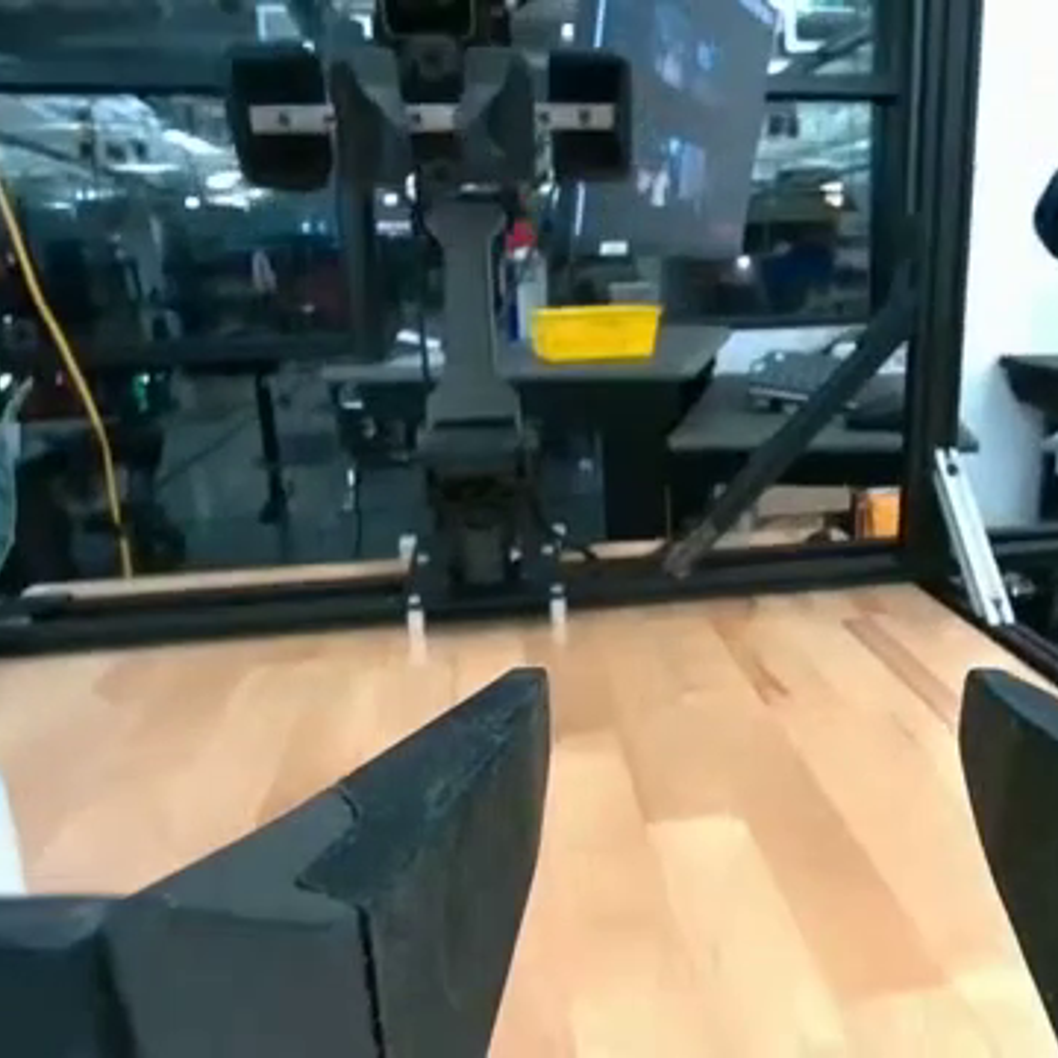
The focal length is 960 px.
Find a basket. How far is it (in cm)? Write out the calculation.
Pixel: (601, 333)
Opposite edges: (533, 335), (656, 335)
Size in the image = 656 - 533 = 123 px
Physical size ≈ 14.7 cm
Distance from the camera = focal length * physical size / size in the image = 960 * 14.7 / 123 = 114.7 cm
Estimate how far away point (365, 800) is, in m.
0.07
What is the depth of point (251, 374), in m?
3.19
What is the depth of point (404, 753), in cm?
8.2
